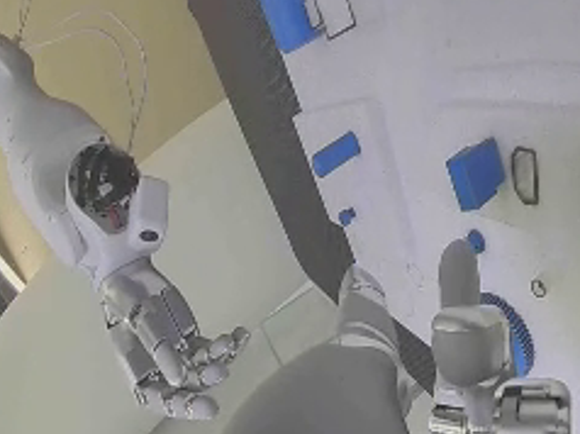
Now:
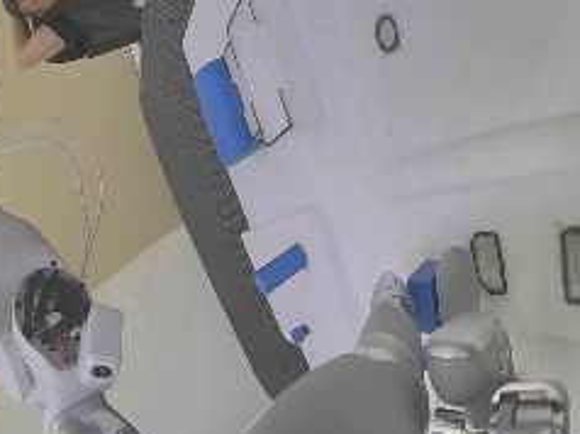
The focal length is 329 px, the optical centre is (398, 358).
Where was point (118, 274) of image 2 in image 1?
[165, 145]
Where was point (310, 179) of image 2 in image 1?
[369, 73]
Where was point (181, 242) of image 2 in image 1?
[226, 120]
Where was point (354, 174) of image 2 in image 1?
[412, 76]
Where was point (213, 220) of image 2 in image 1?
[263, 102]
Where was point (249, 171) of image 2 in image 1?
[306, 59]
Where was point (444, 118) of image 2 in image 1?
[498, 44]
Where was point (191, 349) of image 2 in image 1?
[230, 225]
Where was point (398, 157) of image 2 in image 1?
[454, 68]
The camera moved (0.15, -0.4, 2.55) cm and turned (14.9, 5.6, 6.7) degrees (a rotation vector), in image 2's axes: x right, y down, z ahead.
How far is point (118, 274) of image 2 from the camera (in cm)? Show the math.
Same point in image 1: (165, 145)
Lens distortion: too large to triangulate
Depth ≈ 105.3 cm
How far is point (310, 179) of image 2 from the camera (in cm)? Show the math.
Same point in image 1: (369, 73)
Lens distortion: too large to triangulate
Depth ≈ 19.1 cm
